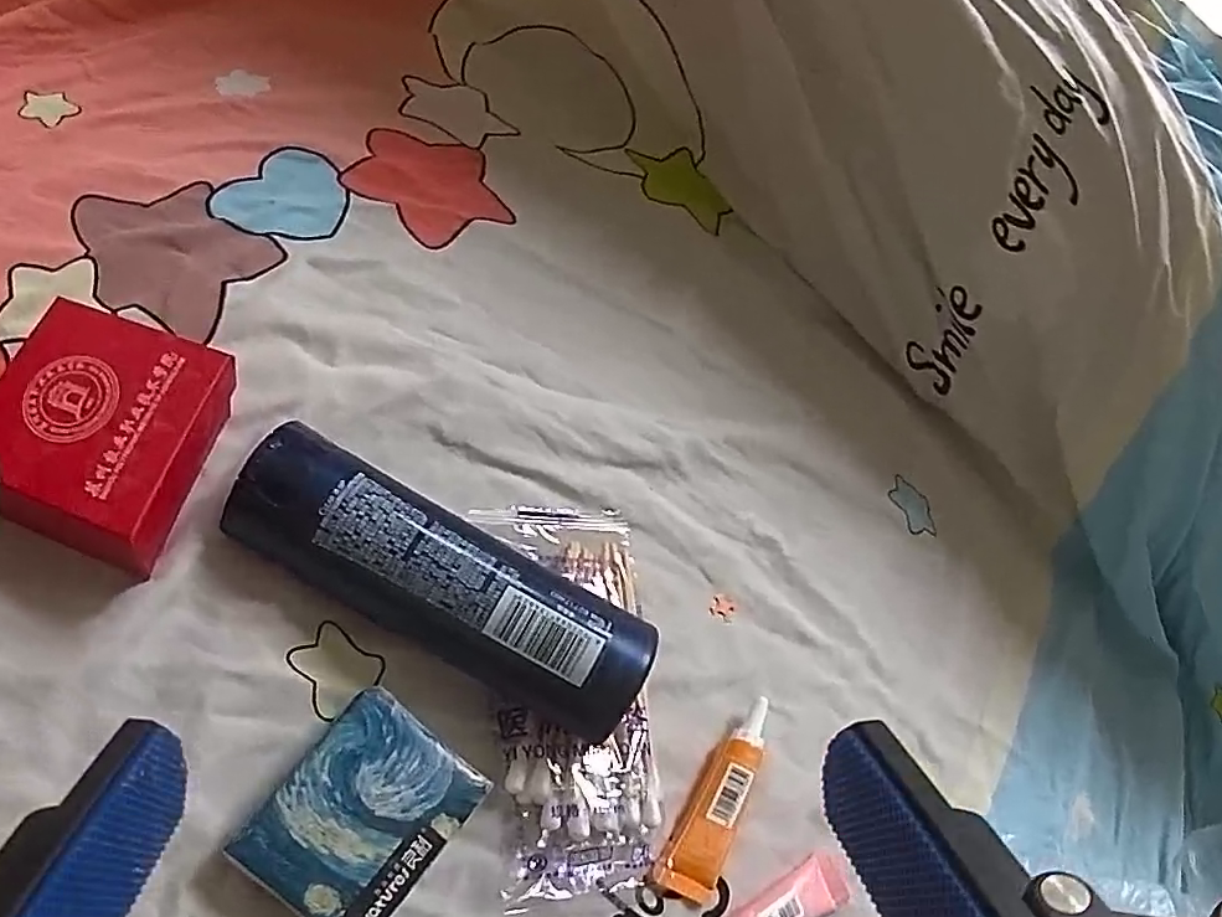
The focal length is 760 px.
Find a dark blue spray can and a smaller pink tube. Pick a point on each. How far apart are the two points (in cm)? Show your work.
Dark blue spray can: at (310, 506), depth ~ 21.6 cm
Smaller pink tube: at (813, 887), depth ~ 23.9 cm
Gap in the image plane ~ 22.0 cm
Depth gap = 23.9 - 21.6 = 2.3 cm
Straight-line distance = sqrt(gap in the image plane**2 + depth gap**2) = sqrt(22.0**2 + 2.3**2) = 22.1 cm
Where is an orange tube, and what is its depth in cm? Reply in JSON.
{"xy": [702, 836], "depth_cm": 23.0}
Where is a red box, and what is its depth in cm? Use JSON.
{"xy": [103, 417], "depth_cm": 20.1}
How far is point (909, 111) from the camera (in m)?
0.286
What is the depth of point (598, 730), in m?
0.212
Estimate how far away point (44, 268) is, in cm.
25.1
